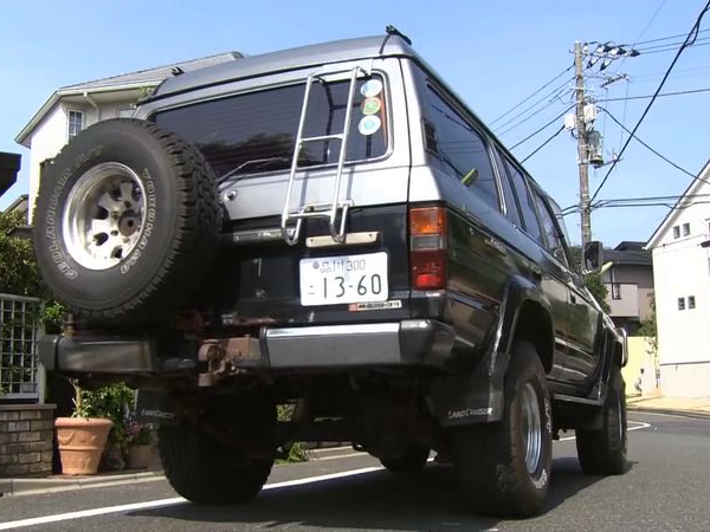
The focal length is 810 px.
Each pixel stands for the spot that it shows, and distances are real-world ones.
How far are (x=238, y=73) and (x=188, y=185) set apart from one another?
1.08 m

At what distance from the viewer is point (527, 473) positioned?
430 centimetres

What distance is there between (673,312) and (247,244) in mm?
32601

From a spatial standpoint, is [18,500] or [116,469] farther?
[116,469]

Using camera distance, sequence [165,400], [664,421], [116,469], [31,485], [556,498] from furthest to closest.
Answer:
[664,421] > [116,469] > [31,485] > [556,498] > [165,400]

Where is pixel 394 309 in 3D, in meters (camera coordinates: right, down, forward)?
(0.18, 0.19, 3.61)

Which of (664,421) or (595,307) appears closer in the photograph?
(595,307)

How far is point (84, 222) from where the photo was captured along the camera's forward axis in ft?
13.2

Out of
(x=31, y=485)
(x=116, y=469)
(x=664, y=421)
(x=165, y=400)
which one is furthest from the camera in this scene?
(x=664, y=421)

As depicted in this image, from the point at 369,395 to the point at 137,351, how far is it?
1.22m

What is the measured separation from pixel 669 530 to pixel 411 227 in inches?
92.0

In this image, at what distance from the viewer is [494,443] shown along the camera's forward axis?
162 inches

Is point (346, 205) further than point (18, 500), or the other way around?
point (18, 500)

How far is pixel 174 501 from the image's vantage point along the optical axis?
18.1 feet

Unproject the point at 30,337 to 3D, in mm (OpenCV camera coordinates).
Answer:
(-3202, 705, 7983)

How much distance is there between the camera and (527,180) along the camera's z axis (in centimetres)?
632

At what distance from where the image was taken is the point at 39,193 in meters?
4.13

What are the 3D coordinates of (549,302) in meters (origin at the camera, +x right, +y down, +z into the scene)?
(1.27, 0.24, 5.34)

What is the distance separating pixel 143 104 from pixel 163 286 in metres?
1.64

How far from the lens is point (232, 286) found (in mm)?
3955

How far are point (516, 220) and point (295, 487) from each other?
282 centimetres

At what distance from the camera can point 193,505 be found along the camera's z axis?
17.0 feet

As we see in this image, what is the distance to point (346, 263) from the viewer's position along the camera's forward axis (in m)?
3.72
